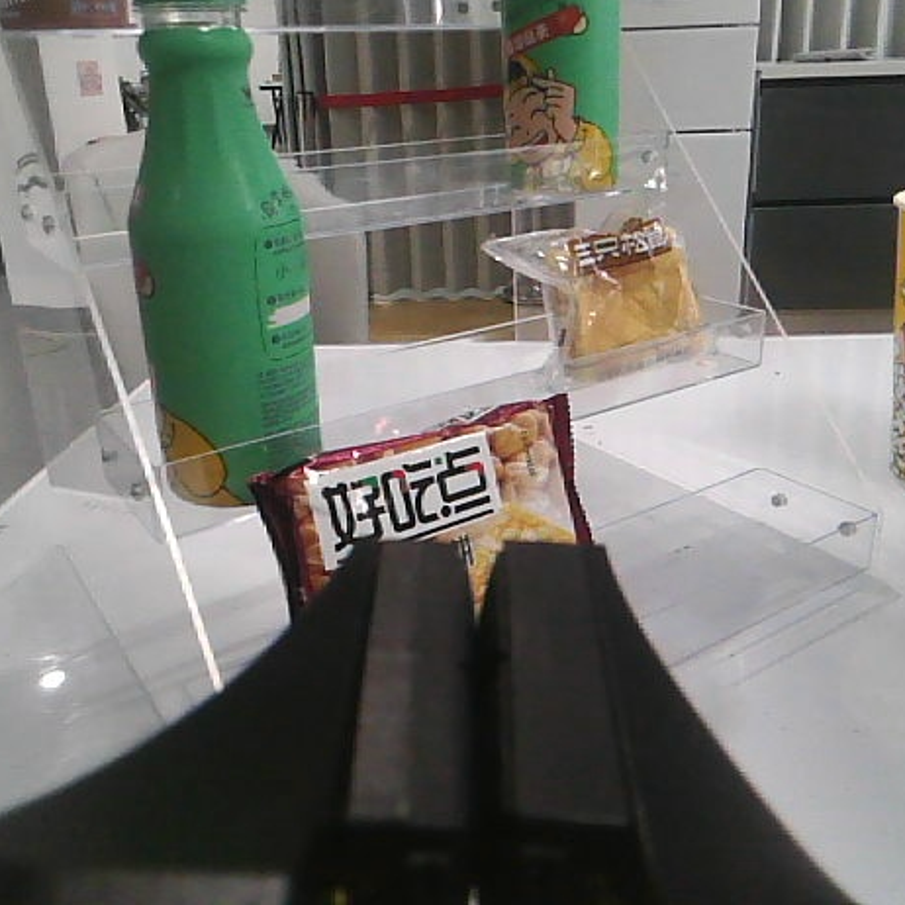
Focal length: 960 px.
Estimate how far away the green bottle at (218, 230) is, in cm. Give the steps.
True span ≈ 6.2 cm
Opposite edges: (132, 243), (300, 218)
Span in pixels = √((300 - 132)² + (243 - 218)²) = 170 px
Depth = focal length × true span / span in pixels = 960 × 6.2 / 170 = 35.0 cm
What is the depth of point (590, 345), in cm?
48.7
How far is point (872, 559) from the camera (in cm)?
52.4
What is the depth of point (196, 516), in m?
0.375
